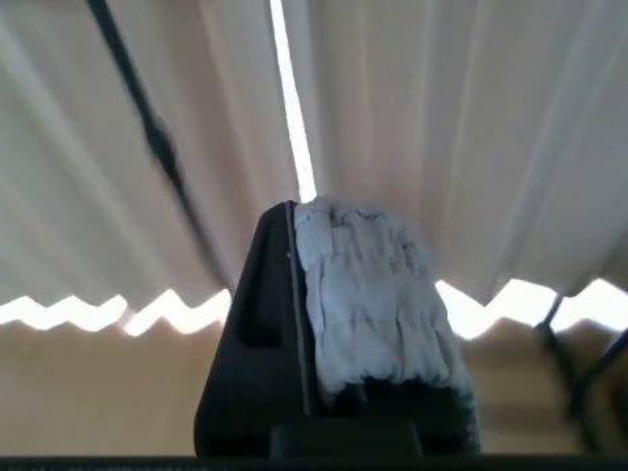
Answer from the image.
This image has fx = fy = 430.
How far away does pixel column 465, row 321 sit from the point where this was shot in metres? Reply in plain English.
Answer: 1.232 meters from the camera.
What's the distance to pixel column 518, row 429 from the camera position in metres? Reply in plain English.
Answer: It's roughly 1.065 meters from the lens.
Pixel column 573, row 246 is how far from the camera in metres? Reply in plain English.
Answer: About 1.021 meters.
How far is pixel column 483, row 346 from where the picture was taken in metres? Reply in plain English.
Answer: Pixel column 483, row 346 sits about 1.192 meters away.
what depth is pixel column 556, row 330 at
Measure in metres. Reply in plain English.
Answer: The depth is 1.182 meters.
